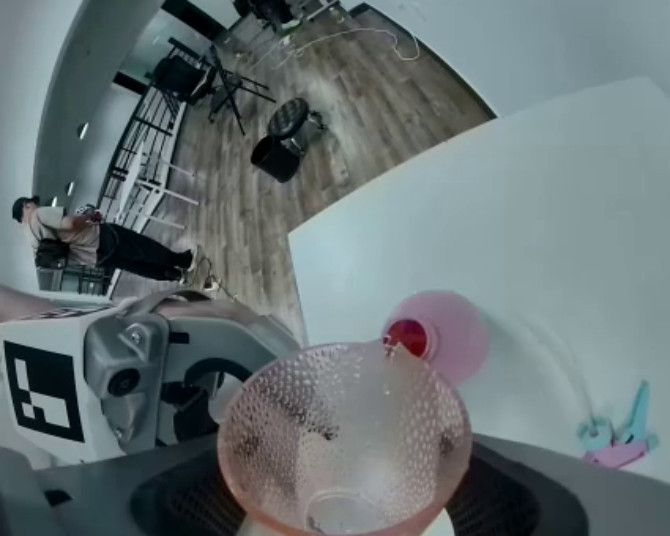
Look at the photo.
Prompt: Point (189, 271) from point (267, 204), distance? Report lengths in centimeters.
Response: Around 126.5 cm.

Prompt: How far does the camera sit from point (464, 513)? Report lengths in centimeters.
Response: Around 4.5 cm.

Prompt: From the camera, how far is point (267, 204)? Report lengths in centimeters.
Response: I'd estimate 190.5 cm.

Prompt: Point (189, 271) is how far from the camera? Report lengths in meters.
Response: It's about 2.419 m away.

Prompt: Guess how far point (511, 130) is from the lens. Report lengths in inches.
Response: I'd estimate 9.5 in.

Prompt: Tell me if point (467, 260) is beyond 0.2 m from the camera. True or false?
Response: true

